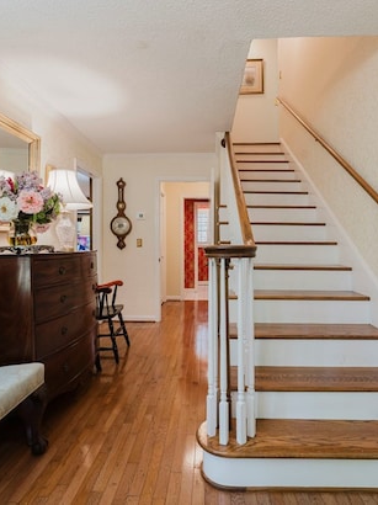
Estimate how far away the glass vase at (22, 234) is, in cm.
219.3
